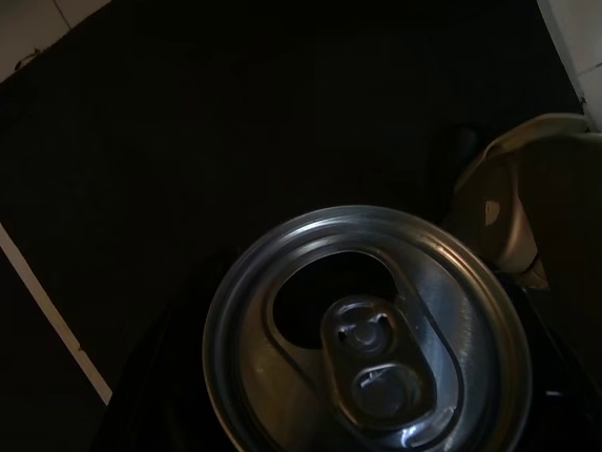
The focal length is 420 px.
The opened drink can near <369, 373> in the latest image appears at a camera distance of 0.065 m.
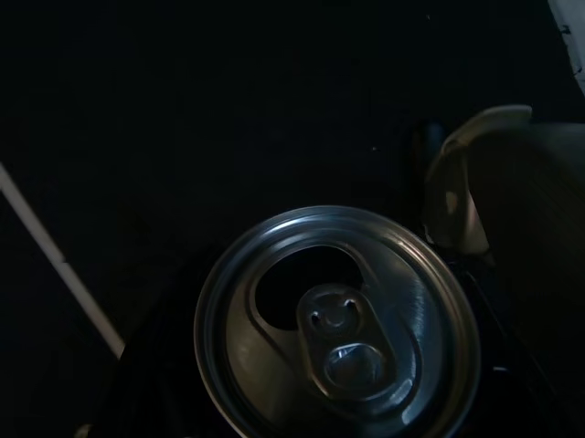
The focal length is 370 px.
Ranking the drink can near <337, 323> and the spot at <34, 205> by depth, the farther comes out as the spot at <34, 205>.
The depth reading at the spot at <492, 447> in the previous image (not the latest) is 0.061 m.
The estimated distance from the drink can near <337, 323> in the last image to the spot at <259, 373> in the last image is 0.017 m.
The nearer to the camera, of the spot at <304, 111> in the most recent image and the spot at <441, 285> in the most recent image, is the spot at <441, 285> in the most recent image.
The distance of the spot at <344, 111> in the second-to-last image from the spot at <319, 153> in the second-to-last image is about 0.066 m.
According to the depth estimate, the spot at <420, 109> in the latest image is 0.583 m from the camera.
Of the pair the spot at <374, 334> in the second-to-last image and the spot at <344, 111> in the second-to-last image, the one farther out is the spot at <344, 111> in the second-to-last image.
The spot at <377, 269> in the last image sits 0.076 m from the camera.
